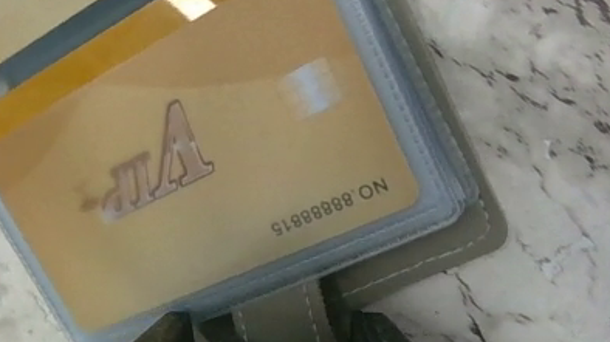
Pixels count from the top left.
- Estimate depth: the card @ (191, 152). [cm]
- about 12.4 centimeters
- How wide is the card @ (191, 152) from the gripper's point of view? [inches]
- about 2.0 inches
